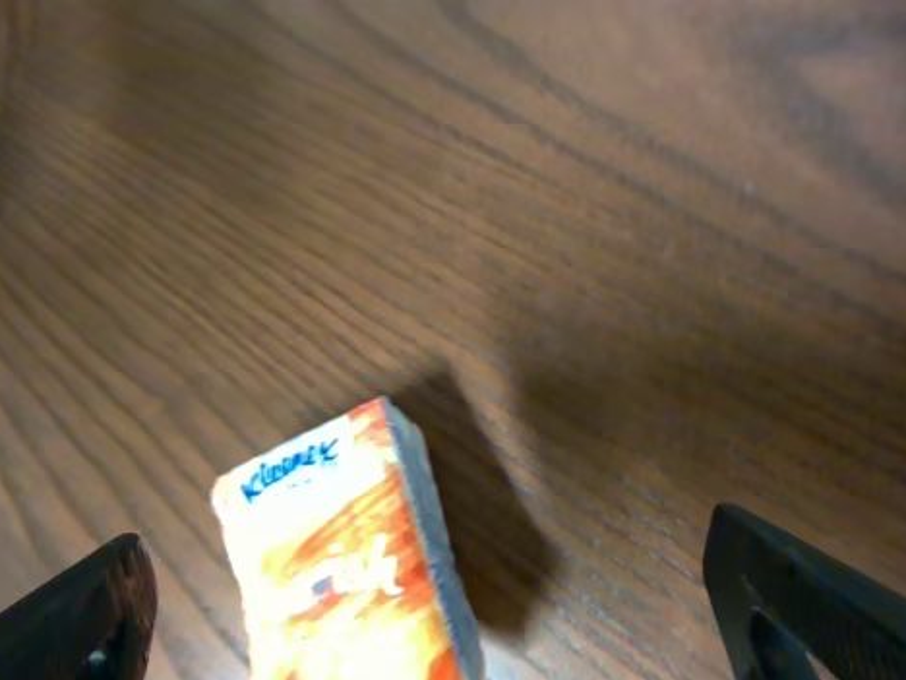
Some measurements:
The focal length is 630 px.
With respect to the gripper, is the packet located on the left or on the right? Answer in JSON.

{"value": "left"}

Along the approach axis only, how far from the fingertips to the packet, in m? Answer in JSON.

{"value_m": 0.027}

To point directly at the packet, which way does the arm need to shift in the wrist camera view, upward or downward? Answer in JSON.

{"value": "down"}

